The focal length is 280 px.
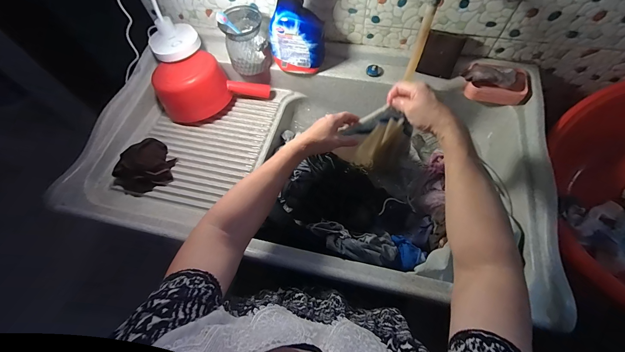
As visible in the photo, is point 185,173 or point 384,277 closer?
point 384,277

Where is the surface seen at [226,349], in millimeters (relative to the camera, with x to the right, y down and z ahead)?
(-82, 164, 268)

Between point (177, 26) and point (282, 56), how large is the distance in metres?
0.31

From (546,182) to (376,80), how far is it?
418mm

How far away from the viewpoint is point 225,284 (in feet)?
1.25

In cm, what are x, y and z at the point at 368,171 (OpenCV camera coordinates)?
(14.6, -1.2, 74.3)

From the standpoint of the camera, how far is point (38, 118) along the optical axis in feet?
2.00

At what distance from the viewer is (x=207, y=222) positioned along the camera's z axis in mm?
401

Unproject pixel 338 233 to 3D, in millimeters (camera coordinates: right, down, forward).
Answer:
(48, 109, 533)

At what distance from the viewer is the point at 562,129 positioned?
0.61 meters

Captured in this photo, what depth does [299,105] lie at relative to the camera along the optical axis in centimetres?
82.5

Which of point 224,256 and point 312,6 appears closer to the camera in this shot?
point 224,256

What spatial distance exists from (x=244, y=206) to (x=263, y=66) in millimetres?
447

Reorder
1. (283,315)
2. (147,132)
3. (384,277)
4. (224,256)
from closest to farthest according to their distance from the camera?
1. (283,315)
2. (224,256)
3. (384,277)
4. (147,132)

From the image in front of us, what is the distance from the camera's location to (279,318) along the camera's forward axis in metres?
0.34

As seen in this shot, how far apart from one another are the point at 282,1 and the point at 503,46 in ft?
1.67

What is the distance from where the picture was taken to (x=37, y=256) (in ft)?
2.38

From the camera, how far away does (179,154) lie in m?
0.69

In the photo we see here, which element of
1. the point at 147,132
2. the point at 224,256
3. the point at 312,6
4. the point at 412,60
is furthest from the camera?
the point at 147,132

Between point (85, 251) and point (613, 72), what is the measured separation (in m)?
1.45

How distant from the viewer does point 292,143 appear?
0.50 m

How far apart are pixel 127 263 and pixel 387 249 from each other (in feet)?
2.80

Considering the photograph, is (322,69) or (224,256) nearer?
(224,256)
